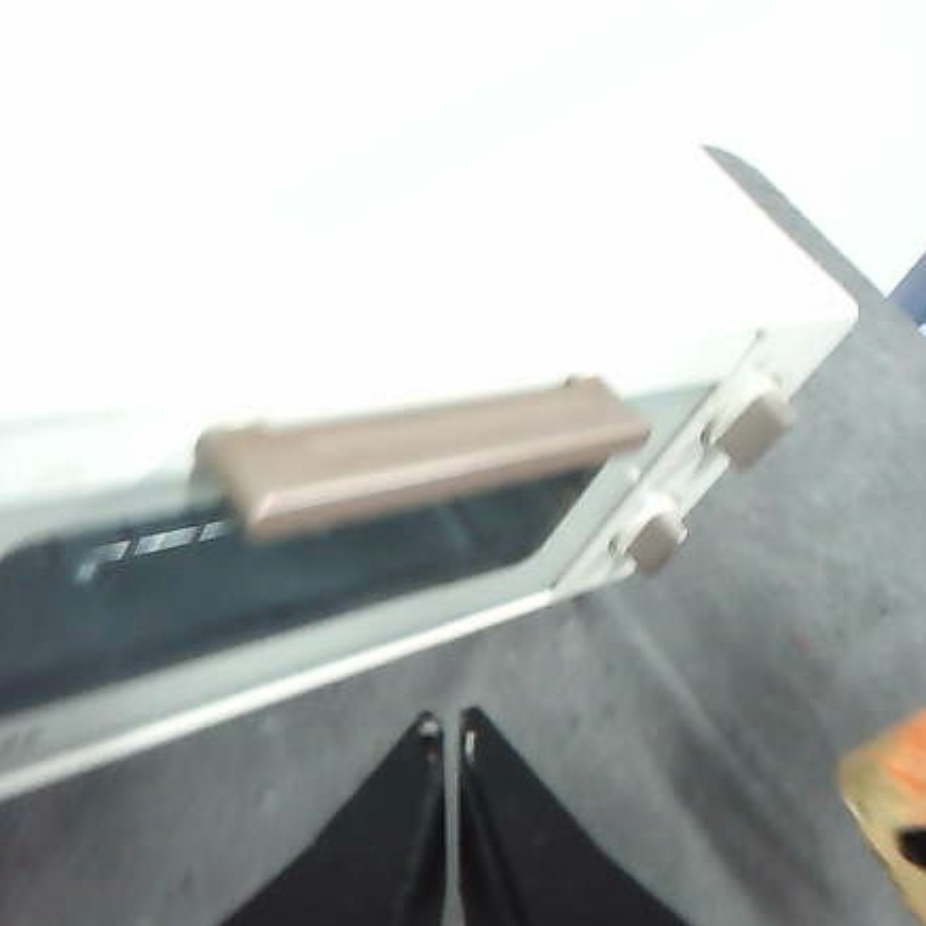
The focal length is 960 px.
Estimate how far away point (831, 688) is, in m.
0.553
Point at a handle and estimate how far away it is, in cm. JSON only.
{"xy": [294, 480], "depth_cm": 21.7}
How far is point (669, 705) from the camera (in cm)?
49.2
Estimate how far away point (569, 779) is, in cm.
43.7
